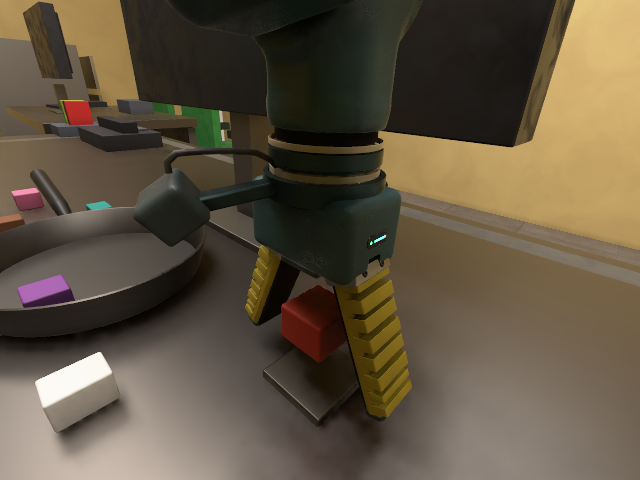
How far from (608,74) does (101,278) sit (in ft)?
9.747

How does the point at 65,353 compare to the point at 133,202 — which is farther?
the point at 133,202

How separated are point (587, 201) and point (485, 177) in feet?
2.396

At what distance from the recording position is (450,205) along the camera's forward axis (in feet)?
9.808

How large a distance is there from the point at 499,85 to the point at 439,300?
0.214 meters

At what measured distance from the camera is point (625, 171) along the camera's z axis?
2158 millimetres

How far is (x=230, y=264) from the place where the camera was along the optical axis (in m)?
0.401

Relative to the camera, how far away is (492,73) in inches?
8.99

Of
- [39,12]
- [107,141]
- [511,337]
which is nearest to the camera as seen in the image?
[511,337]

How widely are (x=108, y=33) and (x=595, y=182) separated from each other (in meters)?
5.146

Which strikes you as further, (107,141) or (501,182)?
(501,182)

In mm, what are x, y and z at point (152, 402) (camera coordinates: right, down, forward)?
(-119, 115, 224)

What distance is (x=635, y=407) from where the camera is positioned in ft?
0.768

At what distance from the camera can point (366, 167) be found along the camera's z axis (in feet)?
0.510

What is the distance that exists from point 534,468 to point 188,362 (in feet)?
0.818

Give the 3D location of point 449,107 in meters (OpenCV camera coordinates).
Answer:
(0.104, -0.107, 0.255)

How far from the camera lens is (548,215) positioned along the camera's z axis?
2.534 m

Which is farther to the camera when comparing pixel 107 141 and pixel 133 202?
pixel 107 141

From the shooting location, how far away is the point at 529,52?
21.1 centimetres

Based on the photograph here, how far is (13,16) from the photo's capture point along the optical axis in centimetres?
317.7

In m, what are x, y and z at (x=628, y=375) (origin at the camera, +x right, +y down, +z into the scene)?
(0.254, 0.112, 0.261)

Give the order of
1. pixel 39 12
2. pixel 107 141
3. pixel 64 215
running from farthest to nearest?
pixel 39 12 > pixel 107 141 > pixel 64 215

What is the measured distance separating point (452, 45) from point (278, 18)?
196mm
